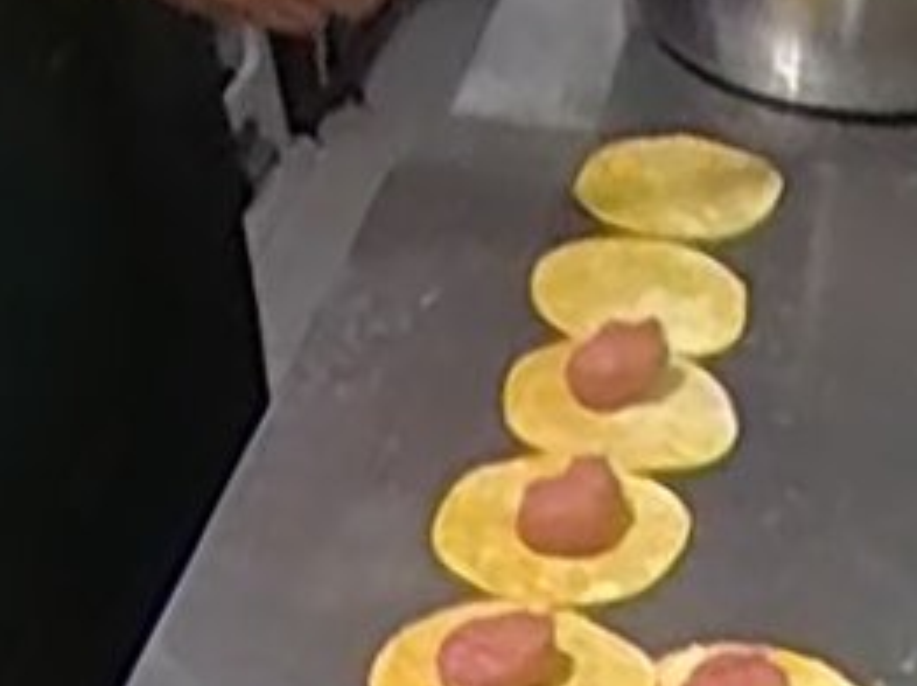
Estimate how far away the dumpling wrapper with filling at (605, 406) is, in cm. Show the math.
Opposite edges: (503, 379), (740, 430)
Actual size ≈ 9.1 cm
Size in pixels = √((740 − 503)² + (430 − 379)²) = 242 px
Focal length ≈ 2280 px
Depth = focal length × actual size ÷ size in pixels = 2280 × 9.1 ÷ 242 = 85.7 cm
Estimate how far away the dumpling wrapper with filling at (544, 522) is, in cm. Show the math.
Opposite edges: (435, 511), (686, 549)
Actual size ≈ 8.9 cm
Size in pixels = √((686 − 435)² + (549 − 511)²) = 254 px
Depth = focal length × actual size ÷ size in pixels = 2280 × 8.9 ÷ 254 = 79.9 cm
